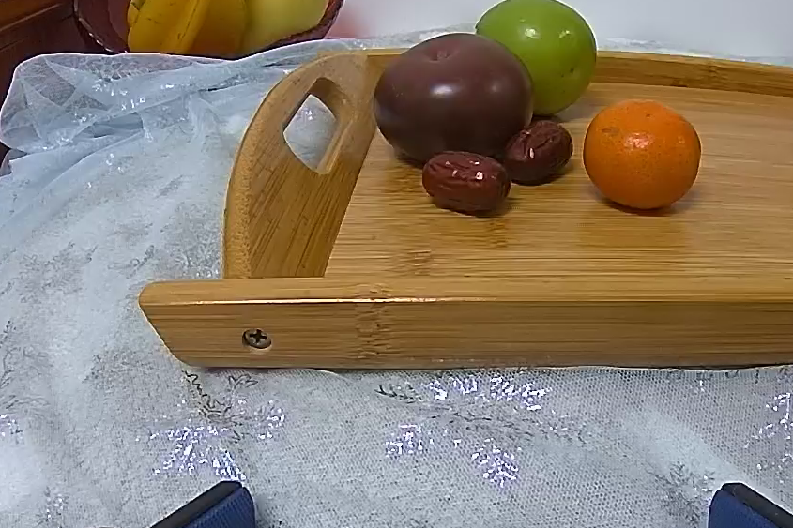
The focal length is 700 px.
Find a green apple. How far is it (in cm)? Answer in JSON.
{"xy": [539, 30], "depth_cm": 29.7}
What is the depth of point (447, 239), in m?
0.231
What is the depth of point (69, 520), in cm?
14.6
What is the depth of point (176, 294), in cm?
17.3
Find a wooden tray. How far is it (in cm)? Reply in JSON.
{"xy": [763, 237], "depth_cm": 23.8}
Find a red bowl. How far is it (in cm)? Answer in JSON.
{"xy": [101, 0], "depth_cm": 44.3}
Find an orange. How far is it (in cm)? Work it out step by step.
Pixel: (638, 144)
Edge pixels: (583, 146), (698, 163)
Size in the image = sqrt((698 - 583)**2 + (163 - 146)**2) = 116 px
Physical size ~ 4.2 cm
Depth = focal length * physical size / size in the image = 700 * 4.2 / 116 = 25.3 cm
